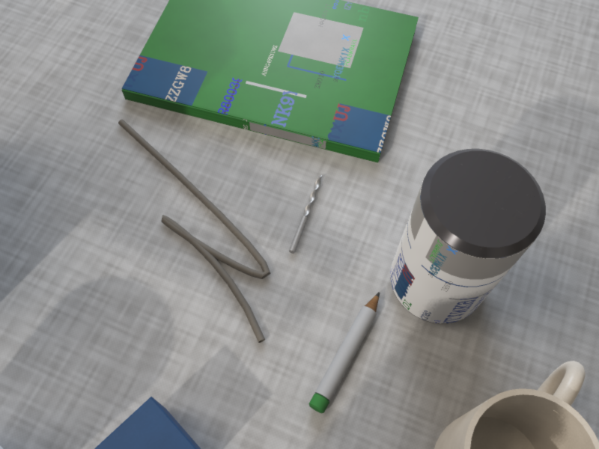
How far is the surface at (559, 396) to the surface at (385, 25), in inches? Roughly is fine.
13 inches
How far is the mug seen at (526, 418) to the marker seen at (344, 356), in inches? Roughly is fine.
4 inches
How far is the surface at (216, 7) to the surface at (427, 248), in inches? Roughly is fine.
12 inches
How far is the surface at (332, 114) to the surface at (88, 59), in inches? Roughly is fine.
9 inches
Who is nearer to the camera, the marker seen at (344, 356) or the surface at (559, 396)?
The surface at (559, 396)
By how much does the camera's distance to the surface at (332, 114) exceed its distance to the mug seen at (526, 418), in inches? Roughly is fine.
5 inches
Who's farther from the camera here, the surface at (88, 59) or the surface at (427, 248)?
The surface at (88, 59)
